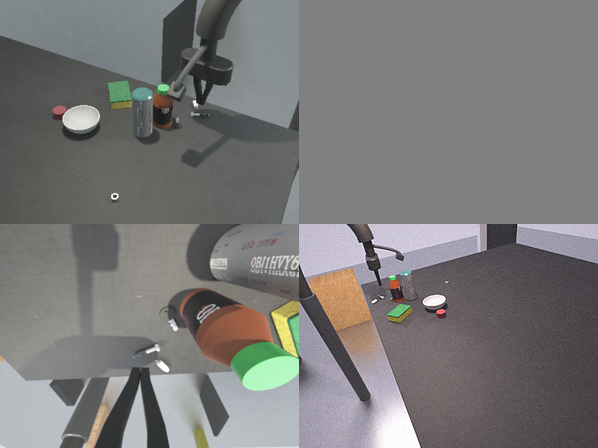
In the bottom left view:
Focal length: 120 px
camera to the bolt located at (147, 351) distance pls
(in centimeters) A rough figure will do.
Depth: 20 cm.
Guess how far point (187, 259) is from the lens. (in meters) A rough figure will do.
I'd estimate 0.14 m.
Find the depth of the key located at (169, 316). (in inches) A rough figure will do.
Around 7 in.
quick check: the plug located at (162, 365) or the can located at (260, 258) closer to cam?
Going with the can.
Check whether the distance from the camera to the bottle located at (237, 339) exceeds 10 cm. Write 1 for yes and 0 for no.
0
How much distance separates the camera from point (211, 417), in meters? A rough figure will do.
That's 1.49 m.
